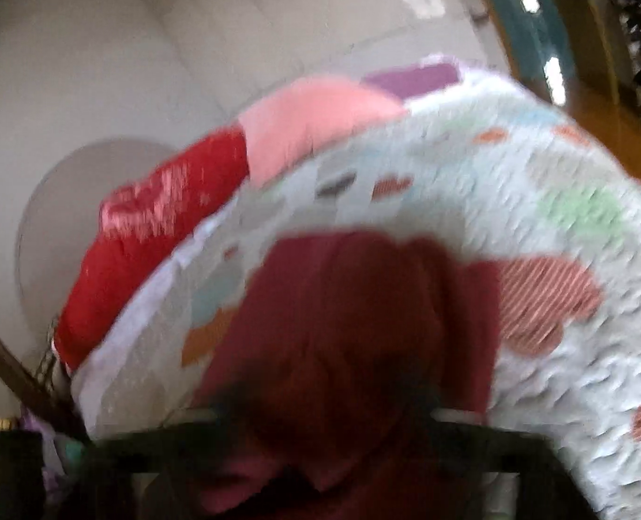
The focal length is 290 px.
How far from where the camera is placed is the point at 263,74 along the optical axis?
76.79 inches

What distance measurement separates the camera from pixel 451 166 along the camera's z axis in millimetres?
339

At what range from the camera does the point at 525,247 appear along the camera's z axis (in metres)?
0.195

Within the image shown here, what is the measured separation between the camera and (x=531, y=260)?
18.4cm

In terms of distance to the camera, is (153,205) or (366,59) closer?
(153,205)

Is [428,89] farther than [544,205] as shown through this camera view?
Yes

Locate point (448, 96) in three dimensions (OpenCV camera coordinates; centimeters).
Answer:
(31.5, -41.6, 58.5)

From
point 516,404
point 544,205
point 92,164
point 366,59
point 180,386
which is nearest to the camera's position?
point 516,404

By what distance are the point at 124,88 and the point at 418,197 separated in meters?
2.167

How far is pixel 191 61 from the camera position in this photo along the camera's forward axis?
74.22 inches

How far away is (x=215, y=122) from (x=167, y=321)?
2305 mm

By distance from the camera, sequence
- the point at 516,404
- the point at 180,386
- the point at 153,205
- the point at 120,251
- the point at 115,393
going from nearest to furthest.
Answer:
the point at 516,404
the point at 180,386
the point at 115,393
the point at 120,251
the point at 153,205

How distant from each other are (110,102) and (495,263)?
85.87 inches

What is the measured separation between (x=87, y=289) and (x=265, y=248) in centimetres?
49.7

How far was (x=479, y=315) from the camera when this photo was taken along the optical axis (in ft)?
0.570

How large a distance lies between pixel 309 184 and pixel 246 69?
6.822 ft

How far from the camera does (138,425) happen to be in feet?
0.916

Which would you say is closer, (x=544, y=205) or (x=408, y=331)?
(x=408, y=331)

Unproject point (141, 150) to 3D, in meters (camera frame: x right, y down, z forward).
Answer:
(-1.210, -0.773, 1.590)

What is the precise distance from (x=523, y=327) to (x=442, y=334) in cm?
6.1

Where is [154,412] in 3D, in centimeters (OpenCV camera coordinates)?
(-21.2, 18.7, 28.3)

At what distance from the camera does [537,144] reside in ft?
0.920

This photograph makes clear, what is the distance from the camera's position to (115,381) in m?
0.381
